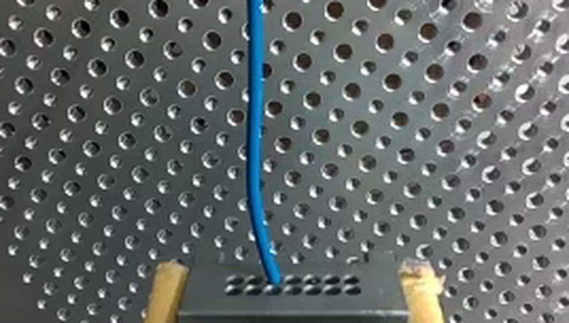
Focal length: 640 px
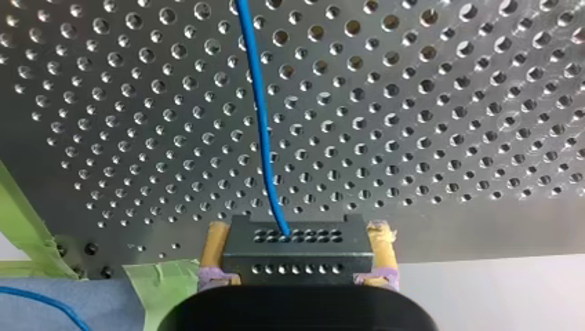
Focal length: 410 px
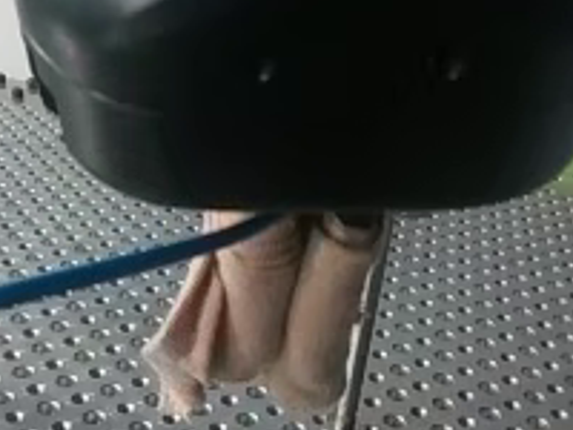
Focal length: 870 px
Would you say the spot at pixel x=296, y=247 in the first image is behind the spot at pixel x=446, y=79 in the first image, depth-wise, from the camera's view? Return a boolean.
True
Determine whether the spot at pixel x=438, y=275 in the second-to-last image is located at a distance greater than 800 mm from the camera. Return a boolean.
False
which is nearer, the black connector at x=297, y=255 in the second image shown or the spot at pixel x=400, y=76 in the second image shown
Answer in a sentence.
In the comparison between the black connector at x=297, y=255 in the second image shown and the spot at pixel x=400, y=76 in the second image shown, the closer to the camera is the black connector at x=297, y=255 in the second image shown.
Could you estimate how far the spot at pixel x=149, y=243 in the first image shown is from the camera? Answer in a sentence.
Seen from the camera, the spot at pixel x=149, y=243 in the first image shown lies at a depth of 363 mm.
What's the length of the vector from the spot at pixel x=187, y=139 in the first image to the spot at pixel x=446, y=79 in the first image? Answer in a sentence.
From the spot at pixel x=187, y=139 in the first image to the spot at pixel x=446, y=79 in the first image it is 134 mm.
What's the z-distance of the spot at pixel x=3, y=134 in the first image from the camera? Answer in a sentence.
The spot at pixel x=3, y=134 in the first image appears at a camera distance of 341 mm.
